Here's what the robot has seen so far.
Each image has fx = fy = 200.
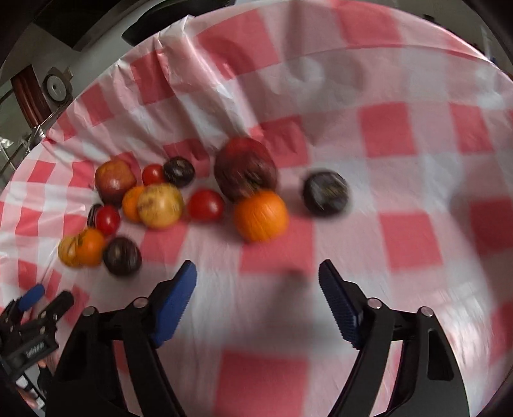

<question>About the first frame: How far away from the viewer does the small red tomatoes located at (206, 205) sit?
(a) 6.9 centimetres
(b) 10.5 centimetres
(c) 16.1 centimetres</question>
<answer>(c) 16.1 centimetres</answer>
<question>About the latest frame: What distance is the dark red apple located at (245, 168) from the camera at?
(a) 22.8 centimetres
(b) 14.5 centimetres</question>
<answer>(b) 14.5 centimetres</answer>
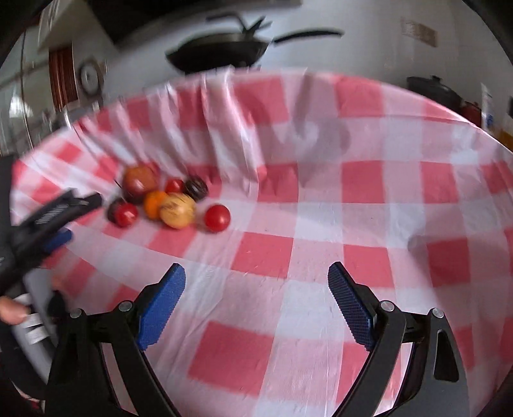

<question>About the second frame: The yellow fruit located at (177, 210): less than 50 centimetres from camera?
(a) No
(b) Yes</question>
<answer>(b) Yes</answer>
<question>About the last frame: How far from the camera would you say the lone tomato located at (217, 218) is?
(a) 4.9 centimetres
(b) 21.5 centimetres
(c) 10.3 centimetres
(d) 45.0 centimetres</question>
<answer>(b) 21.5 centimetres</answer>
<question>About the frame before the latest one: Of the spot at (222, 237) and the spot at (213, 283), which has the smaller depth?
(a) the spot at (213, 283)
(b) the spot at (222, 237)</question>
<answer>(a) the spot at (213, 283)</answer>
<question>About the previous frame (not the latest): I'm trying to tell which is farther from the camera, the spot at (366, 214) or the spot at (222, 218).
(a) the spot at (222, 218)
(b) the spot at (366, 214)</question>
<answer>(a) the spot at (222, 218)</answer>
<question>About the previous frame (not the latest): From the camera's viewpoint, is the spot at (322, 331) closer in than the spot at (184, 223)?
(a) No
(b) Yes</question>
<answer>(b) Yes</answer>
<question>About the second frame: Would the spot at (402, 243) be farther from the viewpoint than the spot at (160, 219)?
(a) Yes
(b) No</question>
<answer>(b) No</answer>
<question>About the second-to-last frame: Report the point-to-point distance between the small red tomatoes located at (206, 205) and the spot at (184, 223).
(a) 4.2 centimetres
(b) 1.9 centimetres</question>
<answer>(a) 4.2 centimetres</answer>
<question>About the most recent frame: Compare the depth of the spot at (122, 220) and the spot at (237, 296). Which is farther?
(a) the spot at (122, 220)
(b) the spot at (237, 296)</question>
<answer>(a) the spot at (122, 220)</answer>
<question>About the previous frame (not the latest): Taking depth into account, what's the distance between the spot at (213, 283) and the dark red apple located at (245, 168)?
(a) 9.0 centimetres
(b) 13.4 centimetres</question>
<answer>(a) 9.0 centimetres</answer>
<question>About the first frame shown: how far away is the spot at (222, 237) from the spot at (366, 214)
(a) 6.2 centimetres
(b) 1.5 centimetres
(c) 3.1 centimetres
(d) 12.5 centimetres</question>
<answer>(d) 12.5 centimetres</answer>
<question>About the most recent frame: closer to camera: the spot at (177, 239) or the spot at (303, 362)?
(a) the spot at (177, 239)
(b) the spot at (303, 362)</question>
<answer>(b) the spot at (303, 362)</answer>
